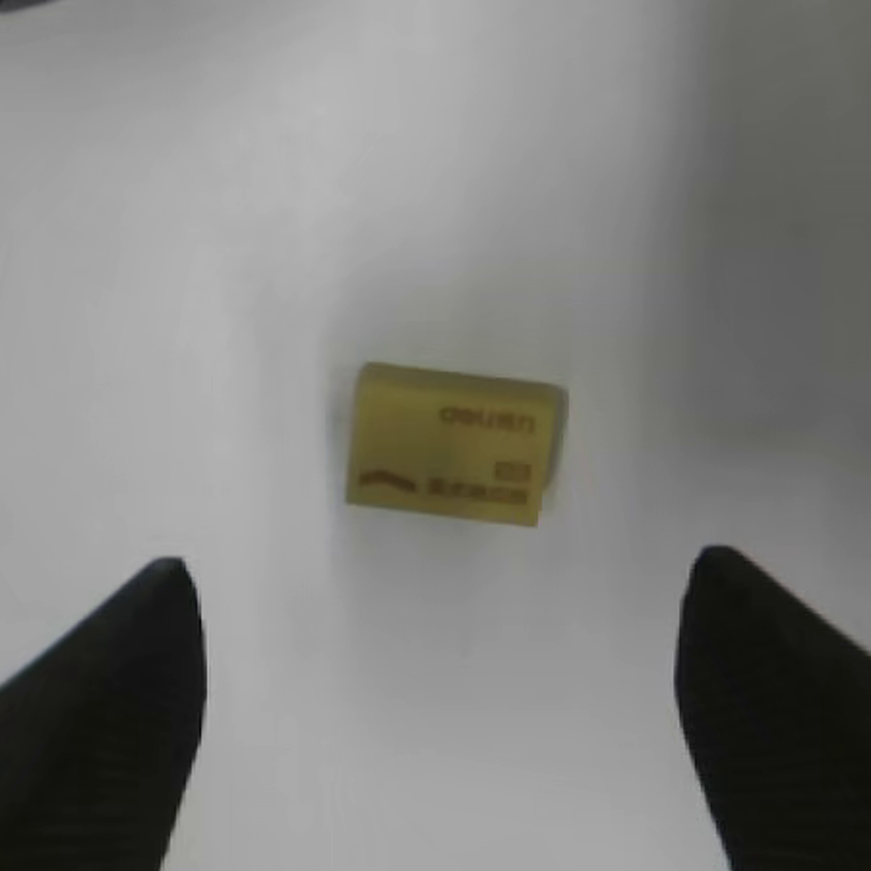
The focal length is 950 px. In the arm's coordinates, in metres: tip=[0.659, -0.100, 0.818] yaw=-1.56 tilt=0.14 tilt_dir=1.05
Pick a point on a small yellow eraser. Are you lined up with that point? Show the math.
Small yellow eraser: at (446, 444)
Going straight down, the gripper lands at: (466, 514)
Error right in the image ≈ -0.003 m
Error up in the image ≈ 0.012 m
Image right, in the arm's axes = (cos(yaw), sin(yaw)) = (cos(-1.56), sin(-1.56)) = (0.011, -1.000)
Image up, in the arm's axes = (-sin(yaw), cos(yaw)) = (1.000, 0.011)
Move = error right · image right + error up · image up = -0.003 · (0.011, -1.000) + 0.012 · (1.000, 0.011) = (0.012, 0.003) m
Goal = tip + move = (0.659, -0.100) + (0.012, 0.003) = (0.671, -0.097) m
Distance to move = √(0.012² + 0.003²) = 0.012 m
Lined up (within 0.02 m)? 0.012 < 0.02, so yes
